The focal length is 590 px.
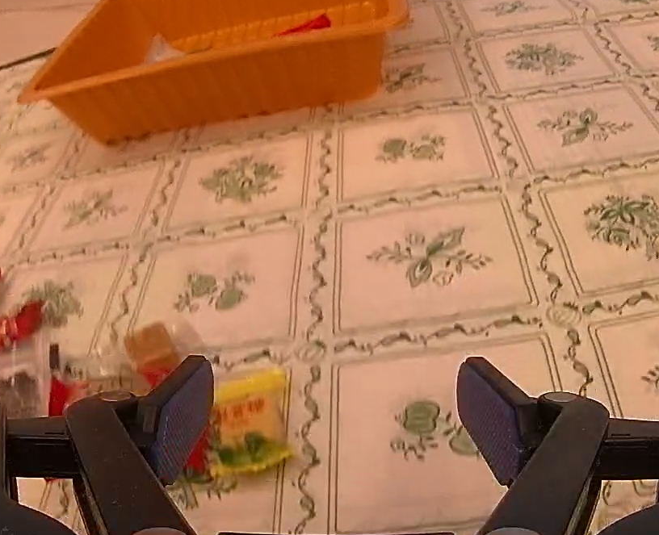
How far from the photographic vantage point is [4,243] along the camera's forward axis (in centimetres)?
36.3

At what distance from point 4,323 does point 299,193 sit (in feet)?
0.564

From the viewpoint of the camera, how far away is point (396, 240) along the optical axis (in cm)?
28.3

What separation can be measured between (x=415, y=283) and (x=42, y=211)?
0.869 ft

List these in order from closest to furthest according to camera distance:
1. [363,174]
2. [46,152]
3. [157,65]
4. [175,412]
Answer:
[175,412] → [363,174] → [157,65] → [46,152]

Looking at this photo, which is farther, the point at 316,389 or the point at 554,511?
the point at 316,389

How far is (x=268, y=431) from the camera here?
0.685 feet

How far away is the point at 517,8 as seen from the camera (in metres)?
0.436

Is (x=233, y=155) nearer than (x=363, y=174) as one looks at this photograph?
No

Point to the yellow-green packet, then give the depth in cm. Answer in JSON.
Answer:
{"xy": [250, 422], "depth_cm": 21.3}

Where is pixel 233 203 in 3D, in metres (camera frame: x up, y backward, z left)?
(0.035, -0.333, 0.053)

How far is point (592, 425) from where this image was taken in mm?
82

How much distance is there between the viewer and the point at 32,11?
60.8 cm

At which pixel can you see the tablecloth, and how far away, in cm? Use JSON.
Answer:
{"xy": [619, 150], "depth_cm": 29.1}

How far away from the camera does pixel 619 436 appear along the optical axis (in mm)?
80

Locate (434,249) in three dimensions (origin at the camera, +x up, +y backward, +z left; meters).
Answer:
(0.008, -0.272, -0.047)

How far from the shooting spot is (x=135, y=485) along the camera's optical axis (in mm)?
69

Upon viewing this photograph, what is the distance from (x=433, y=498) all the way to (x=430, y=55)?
32.1cm

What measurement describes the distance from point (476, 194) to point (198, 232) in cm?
14.8
